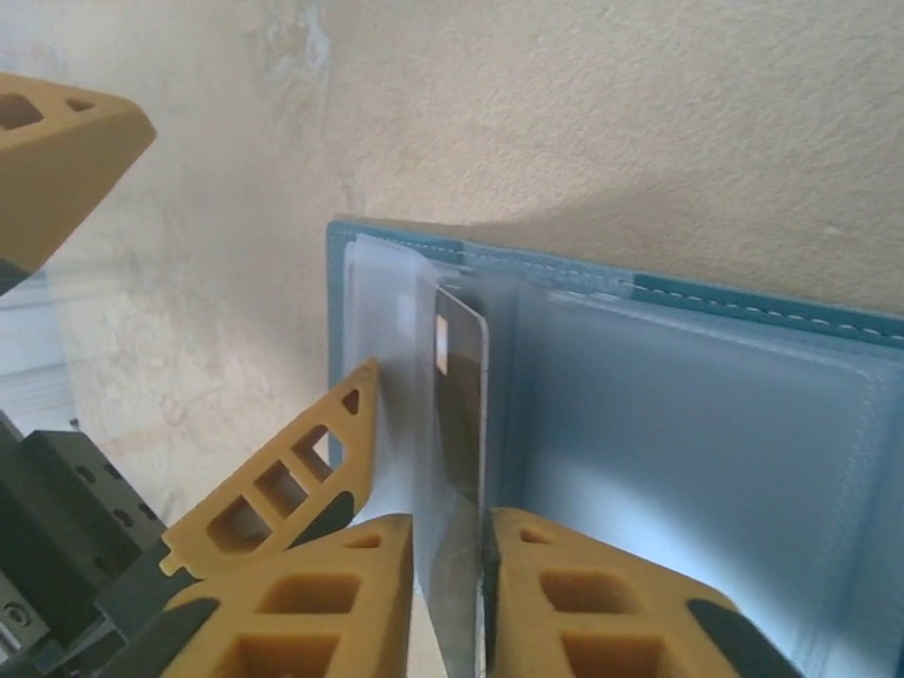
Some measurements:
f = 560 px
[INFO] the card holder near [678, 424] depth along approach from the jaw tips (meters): 0.009
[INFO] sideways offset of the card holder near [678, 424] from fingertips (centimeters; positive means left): -3.8
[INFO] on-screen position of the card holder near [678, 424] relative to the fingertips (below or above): above
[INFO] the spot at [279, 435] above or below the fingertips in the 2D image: above
